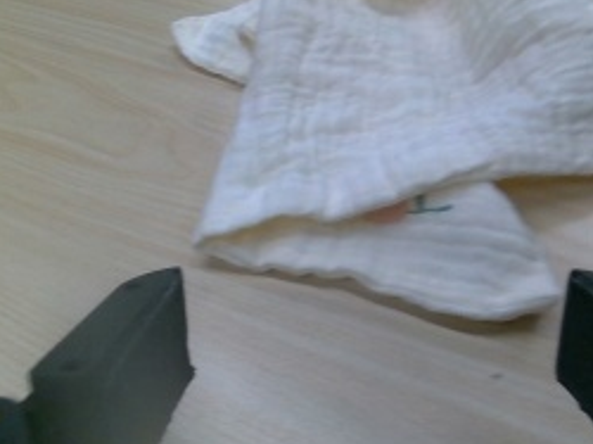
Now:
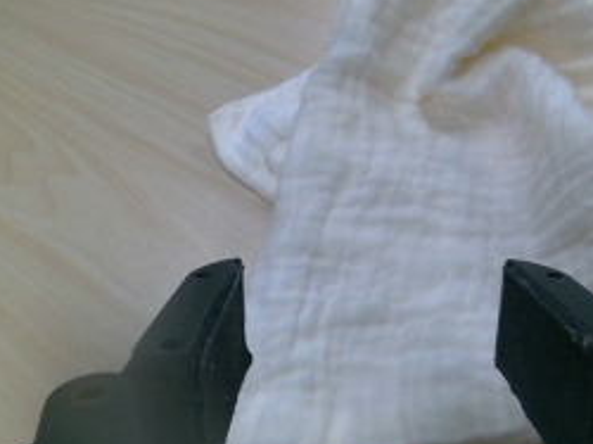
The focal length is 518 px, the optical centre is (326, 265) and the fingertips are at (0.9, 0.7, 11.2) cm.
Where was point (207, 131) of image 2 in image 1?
[169, 38]
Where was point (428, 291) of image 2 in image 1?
[393, 108]
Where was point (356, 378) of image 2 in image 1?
[345, 167]
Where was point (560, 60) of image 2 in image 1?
out of view
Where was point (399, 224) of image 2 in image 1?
[362, 65]
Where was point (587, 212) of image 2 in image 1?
[510, 28]
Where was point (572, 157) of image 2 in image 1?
out of view
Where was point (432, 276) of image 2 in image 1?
[394, 98]
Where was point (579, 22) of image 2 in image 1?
out of view
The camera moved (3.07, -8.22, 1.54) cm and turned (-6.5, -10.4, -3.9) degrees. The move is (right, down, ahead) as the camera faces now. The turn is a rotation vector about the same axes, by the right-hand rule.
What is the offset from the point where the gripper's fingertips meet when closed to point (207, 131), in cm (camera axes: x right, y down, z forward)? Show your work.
Match in image 1: (169, 38)
Lens distortion: small
With the camera's turn undone = (169, 38) rotated by (6.5, 10.4, 3.9) degrees = (279, -34)
Disparity in y = -34 - 131 = -165 px
Pixels from centre = -34 - 265 = -299 px
Depth = (focal length * move down - pixels from centre * move ahead) / disparity = (518 * (-8.22) - (-299) * 1.54) / (-165) = (-4257.96 - (-460.46)) / (-165) = -3797.5 / (-165) = 23.0 cm
Right of the camera = (x - centre x) * depth / focal length = (207 - 326) * 23.0 / 518 = -5.3 cm
Down from the camera = (y - centre y) * depth / focal length = (131 - 265) * 23.0 / 518 = -5.9 cm
Offset = (right, down, depth) - fingertips = (-5.3, -5.9, 23.0) - (0.9, 0.7, 11.2) = (-6.2, -6.6, 11.8) cm
Would closing now pinch that exact spot? no
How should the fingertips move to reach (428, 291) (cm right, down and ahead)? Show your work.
Match in image 1: (393, 108)
Lens distortion: small
With the camera's turn undone = (393, 108) rotated by (6.5, 10.4, 3.9) degrees = (511, 41)
Disparity in y = 41 - 291 = -250 px
Pixels from centre = 41 - 265 = -224 px
Depth = (focal length * move down - pixels from centre * move ahead) / disparity = (518 * (-8.22) - (-224) * 1.54) / (-250) = (-4257.96 - (-344.96)) / (-250) = -3913 / (-250) = 15.7 cm
Right of the camera = (x - centre x) * depth / focal length = (428 - 326) * 15.7 / 518 = 3.1 cm
Down from the camera = (y - centre y) * depth / focal length = (291 - 265) * 15.7 / 518 = 0.8 cm
Offset = (right, down, depth) - fingertips = (3.1, 0.8, 15.7) - (0.9, 0.7, 11.2) = (2.2, 0.1, 4.5) cm
Would closing now pinch that exact spot? no
